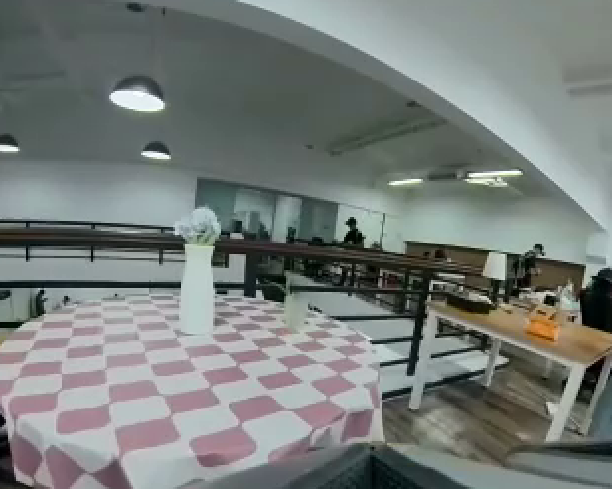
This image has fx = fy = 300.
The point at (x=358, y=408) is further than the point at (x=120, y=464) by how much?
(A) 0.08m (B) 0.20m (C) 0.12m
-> B
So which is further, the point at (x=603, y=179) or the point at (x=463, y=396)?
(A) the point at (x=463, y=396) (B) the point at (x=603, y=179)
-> B
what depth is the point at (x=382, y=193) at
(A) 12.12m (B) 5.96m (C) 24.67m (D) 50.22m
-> B
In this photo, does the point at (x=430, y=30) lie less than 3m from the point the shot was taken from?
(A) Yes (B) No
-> A
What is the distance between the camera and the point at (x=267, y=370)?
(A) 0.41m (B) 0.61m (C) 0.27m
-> B
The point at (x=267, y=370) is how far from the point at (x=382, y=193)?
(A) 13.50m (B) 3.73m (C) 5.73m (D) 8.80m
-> C
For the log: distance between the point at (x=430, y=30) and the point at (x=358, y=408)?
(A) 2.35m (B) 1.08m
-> A
